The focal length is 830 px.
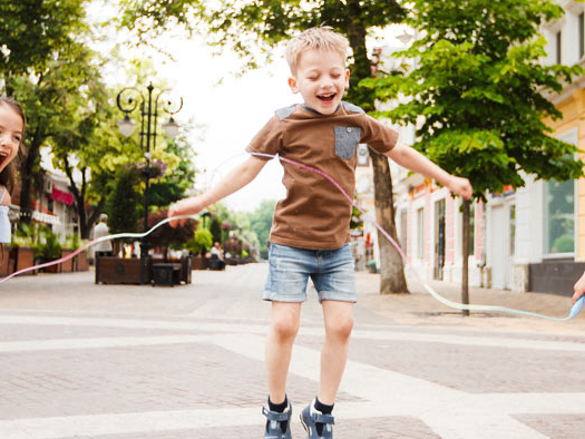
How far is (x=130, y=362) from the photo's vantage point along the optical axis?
667 centimetres

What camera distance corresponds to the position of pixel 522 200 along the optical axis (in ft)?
73.0

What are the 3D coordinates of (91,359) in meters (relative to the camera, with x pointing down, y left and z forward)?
(1.16, 1.67, 6.83)

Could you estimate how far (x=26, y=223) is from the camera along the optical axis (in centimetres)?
3027

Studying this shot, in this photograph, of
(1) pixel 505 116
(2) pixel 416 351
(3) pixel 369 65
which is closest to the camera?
(2) pixel 416 351

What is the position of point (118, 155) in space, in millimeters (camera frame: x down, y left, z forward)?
(-3041, 8275, 39362)

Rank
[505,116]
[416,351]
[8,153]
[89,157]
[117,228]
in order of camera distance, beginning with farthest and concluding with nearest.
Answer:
[89,157] → [117,228] → [505,116] → [416,351] → [8,153]

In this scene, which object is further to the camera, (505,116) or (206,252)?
(206,252)

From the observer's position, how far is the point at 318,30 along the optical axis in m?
3.37

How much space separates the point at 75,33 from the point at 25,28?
1769 millimetres

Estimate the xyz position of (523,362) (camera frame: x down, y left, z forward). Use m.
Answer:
(1.25, -2.02, 7.19)

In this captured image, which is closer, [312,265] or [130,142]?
[312,265]

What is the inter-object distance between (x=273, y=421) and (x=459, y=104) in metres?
9.54

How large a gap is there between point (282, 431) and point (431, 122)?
32.3 ft

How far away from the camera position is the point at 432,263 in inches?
1328

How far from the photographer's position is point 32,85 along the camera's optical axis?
34.6 meters

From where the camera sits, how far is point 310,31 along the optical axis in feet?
11.3

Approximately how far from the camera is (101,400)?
195 inches

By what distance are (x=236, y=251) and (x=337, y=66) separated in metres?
63.2

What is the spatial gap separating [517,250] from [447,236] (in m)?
8.48

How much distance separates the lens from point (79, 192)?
1923 inches

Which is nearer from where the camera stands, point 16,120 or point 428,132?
point 16,120

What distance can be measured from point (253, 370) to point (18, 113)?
3466 millimetres
